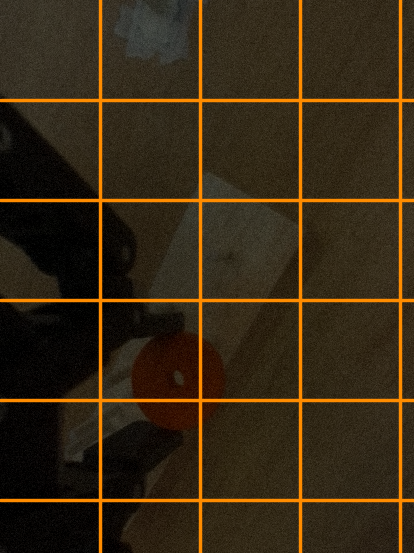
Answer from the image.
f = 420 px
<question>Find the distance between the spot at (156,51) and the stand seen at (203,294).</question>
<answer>117 mm</answer>
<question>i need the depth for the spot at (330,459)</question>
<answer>197 mm</answer>
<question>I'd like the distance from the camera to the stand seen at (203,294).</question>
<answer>210 mm</answer>
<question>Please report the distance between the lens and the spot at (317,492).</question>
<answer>202 mm</answer>
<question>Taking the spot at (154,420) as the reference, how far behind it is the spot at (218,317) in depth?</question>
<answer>53 mm</answer>
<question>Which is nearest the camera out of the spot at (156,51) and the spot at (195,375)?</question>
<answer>the spot at (195,375)</answer>
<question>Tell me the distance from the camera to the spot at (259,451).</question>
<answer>214 mm</answer>
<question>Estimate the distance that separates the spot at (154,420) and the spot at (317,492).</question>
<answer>102 mm</answer>
